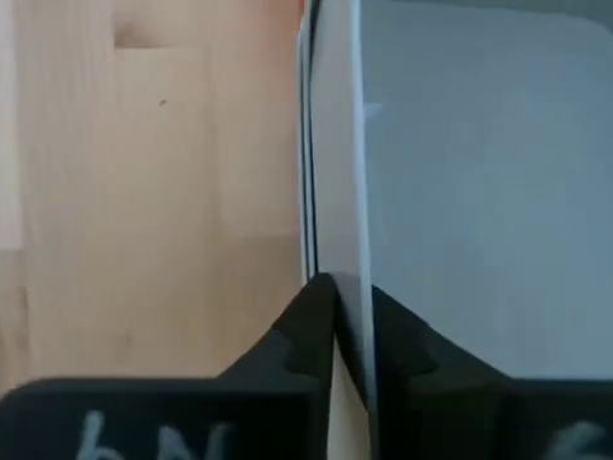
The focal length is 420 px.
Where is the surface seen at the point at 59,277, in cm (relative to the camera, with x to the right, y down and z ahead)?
(-11.4, 2.2, 18.8)

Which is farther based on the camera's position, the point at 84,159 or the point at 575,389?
the point at 84,159

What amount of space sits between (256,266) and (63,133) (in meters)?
0.11

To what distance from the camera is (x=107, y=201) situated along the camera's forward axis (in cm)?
19.2

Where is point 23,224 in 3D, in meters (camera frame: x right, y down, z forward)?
(-0.130, -0.003, 0.187)

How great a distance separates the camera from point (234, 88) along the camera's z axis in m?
0.20

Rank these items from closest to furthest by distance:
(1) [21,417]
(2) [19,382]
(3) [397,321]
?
(1) [21,417], (3) [397,321], (2) [19,382]

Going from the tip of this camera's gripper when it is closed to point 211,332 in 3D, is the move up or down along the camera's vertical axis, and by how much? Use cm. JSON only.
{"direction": "down", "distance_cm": 3.0}

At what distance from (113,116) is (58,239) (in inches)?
2.47

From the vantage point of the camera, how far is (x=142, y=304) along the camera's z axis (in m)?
0.19

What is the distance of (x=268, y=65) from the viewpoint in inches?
8.08

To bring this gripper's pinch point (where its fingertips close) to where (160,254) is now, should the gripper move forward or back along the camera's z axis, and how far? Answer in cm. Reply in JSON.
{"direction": "forward", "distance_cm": 8.5}

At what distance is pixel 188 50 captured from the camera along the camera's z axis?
201 millimetres

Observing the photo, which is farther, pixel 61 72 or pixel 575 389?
pixel 61 72

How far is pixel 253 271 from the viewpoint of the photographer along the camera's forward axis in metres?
0.20

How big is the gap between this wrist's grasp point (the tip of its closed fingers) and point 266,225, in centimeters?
9.8

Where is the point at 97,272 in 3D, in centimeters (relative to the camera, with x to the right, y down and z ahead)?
(-9.7, 2.0, 19.0)

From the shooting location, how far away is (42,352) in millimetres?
185

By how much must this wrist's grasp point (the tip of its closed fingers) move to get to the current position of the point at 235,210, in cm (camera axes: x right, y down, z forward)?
(-4.4, -2.8, 9.0)

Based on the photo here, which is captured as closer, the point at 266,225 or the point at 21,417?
the point at 21,417

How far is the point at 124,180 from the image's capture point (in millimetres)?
194

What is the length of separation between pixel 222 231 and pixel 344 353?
0.388ft

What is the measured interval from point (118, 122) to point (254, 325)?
0.383 feet

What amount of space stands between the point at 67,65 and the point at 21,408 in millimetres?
206

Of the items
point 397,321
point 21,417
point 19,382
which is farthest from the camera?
point 19,382

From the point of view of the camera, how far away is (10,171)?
0.615ft

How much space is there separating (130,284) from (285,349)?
148 millimetres
